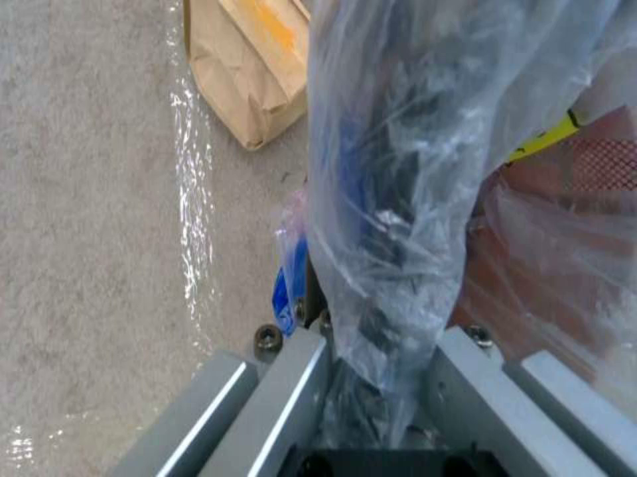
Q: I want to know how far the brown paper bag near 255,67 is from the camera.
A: Roughly 32.8 centimeters.
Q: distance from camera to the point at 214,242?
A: Estimated at 39.3 centimeters.
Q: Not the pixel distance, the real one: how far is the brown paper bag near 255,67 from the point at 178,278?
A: I get 20.3 centimeters.
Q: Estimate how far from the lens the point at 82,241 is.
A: Maybe 36.5 centimeters.
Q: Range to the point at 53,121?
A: It's roughly 35.5 centimeters from the lens.
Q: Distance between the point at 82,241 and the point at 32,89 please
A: Just about 13.2 centimeters.
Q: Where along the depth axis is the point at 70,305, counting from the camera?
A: Estimated at 36.5 centimeters.
